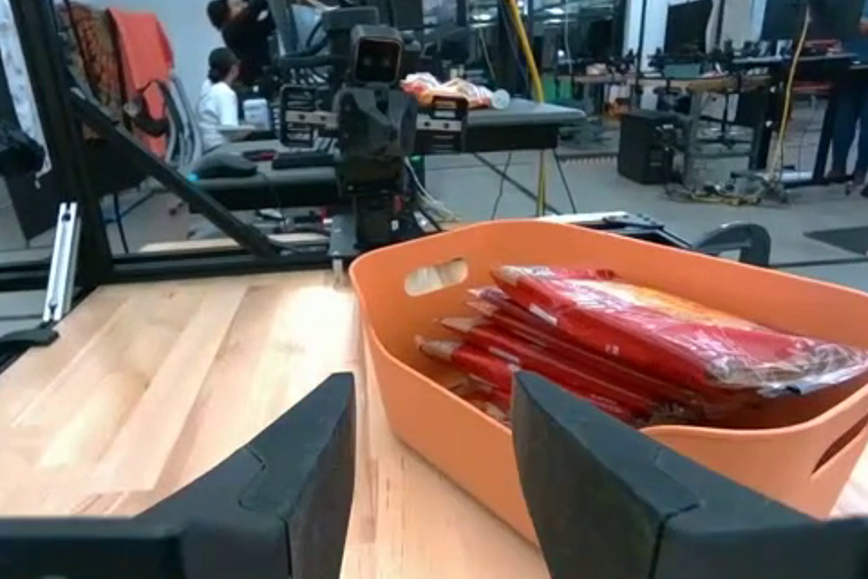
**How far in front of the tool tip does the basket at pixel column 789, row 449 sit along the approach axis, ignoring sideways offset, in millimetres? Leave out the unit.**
76

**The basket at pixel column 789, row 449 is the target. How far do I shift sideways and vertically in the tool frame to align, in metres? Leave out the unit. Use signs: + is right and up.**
(0.132, -0.068)

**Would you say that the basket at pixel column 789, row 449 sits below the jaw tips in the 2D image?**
yes

